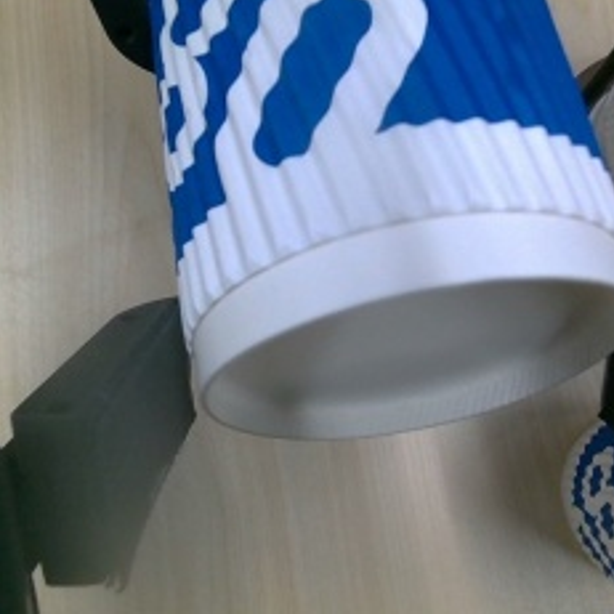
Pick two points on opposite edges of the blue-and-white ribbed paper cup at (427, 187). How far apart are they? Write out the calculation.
Real span ≈ 5.1 cm
Endpoints: (174, 215), (605, 169)
Span in the image = √((605 − 174)² + (215 − 169)²) = 433 px
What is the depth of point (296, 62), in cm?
6.3
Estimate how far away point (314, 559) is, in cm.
19.4
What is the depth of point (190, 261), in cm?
6.9
